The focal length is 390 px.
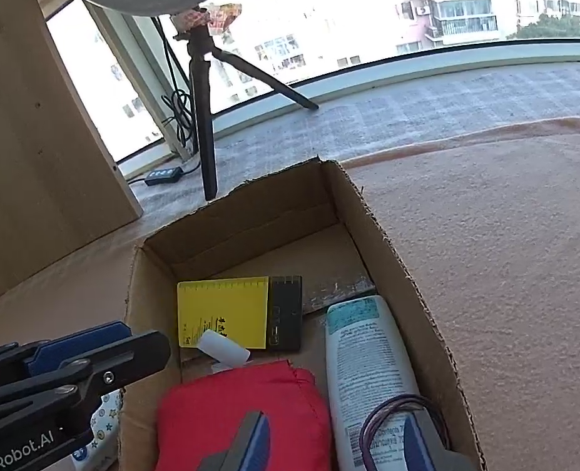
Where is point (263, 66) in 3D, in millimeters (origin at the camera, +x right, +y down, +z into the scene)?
(-45, -253, 535)

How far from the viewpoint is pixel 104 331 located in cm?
17.9

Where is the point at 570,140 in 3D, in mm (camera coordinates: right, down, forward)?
(273, -114, 308)

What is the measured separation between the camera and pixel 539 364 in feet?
0.597

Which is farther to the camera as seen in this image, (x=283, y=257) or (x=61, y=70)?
(x=61, y=70)

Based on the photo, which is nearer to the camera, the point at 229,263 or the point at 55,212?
the point at 229,263

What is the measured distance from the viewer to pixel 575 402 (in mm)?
157

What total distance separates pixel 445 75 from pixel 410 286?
429mm

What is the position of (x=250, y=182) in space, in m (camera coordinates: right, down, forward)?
(-0.030, -0.041, 0.294)

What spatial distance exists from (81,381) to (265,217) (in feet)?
0.700

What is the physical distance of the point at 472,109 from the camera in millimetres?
403

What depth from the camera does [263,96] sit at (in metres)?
0.563

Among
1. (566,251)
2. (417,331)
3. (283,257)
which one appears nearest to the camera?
(417,331)

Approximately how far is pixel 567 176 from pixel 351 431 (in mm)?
286

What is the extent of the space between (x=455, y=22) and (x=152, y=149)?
0.499 m

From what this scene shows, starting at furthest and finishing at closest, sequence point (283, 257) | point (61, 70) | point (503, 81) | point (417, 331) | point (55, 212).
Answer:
1. point (55, 212)
2. point (503, 81)
3. point (61, 70)
4. point (283, 257)
5. point (417, 331)

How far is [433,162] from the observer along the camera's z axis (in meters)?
0.345

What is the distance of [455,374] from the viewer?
0.458 feet

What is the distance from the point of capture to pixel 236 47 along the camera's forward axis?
52.2 cm

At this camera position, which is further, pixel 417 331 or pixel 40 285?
pixel 40 285

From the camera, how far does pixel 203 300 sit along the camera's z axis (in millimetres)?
280

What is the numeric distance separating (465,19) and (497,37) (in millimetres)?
60

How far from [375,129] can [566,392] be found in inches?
13.47
